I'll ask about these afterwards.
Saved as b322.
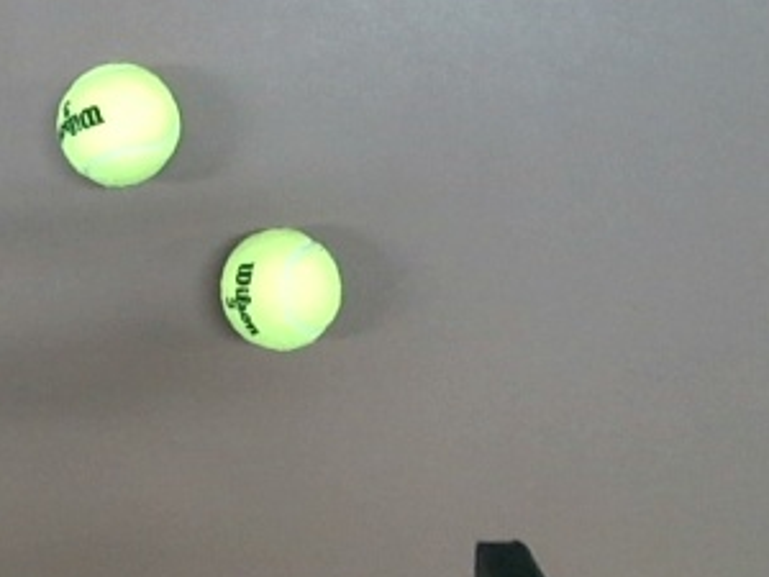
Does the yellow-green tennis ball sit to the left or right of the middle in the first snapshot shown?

left

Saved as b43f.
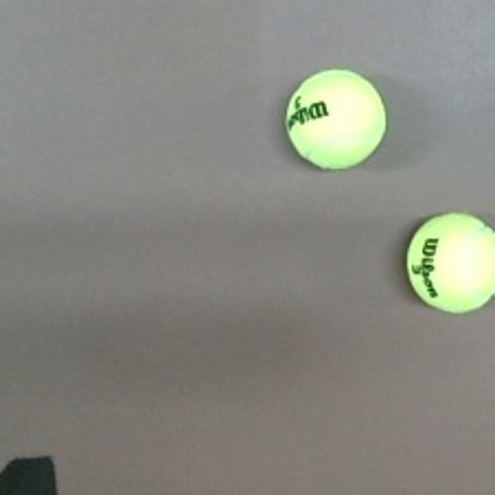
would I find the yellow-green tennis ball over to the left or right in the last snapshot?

right

